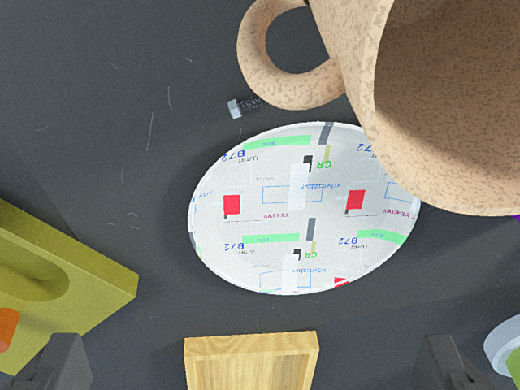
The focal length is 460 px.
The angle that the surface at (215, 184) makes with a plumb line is 67°.
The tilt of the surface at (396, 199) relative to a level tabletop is 22°.
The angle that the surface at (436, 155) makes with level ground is 89°.
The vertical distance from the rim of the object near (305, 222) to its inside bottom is 0.3 inches.
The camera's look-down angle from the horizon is 49°.
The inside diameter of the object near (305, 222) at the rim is 5.7 inches.
